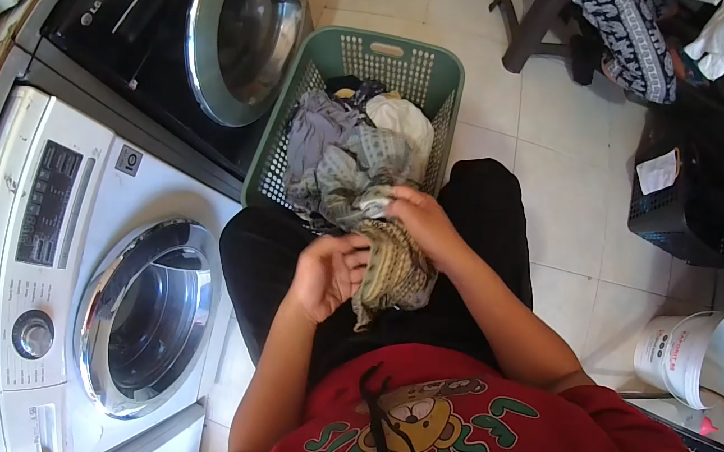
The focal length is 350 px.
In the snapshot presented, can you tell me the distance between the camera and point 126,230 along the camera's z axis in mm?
451

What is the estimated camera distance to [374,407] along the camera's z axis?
9.80 inches

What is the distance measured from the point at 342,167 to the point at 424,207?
0.424 m

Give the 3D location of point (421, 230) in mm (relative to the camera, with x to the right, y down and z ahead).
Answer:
(65, 5, 373)

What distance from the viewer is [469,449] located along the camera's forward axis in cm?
18.3

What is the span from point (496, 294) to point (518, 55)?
43.26 inches

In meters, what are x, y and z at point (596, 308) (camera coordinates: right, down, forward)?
(0.812, 0.285, 0.976)

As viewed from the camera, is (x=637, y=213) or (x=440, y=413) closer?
(x=440, y=413)

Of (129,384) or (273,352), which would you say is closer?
(273,352)

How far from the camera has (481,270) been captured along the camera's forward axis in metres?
0.355

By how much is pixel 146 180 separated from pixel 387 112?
650 mm

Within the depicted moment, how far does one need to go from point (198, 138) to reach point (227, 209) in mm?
171

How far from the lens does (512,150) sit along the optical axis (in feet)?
3.416

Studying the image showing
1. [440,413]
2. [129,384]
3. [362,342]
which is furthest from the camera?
[129,384]

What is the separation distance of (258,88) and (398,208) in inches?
22.74

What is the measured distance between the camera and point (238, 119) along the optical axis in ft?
2.365

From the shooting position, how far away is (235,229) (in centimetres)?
59.1

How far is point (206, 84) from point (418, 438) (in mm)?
630

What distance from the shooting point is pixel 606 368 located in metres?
0.930

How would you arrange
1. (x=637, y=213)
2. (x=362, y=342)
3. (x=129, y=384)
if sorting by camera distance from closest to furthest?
1. (x=362, y=342)
2. (x=129, y=384)
3. (x=637, y=213)

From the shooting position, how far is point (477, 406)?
222 millimetres

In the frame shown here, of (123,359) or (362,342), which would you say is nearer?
(362,342)

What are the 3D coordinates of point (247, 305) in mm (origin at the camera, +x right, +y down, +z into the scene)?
(-188, 130, 534)
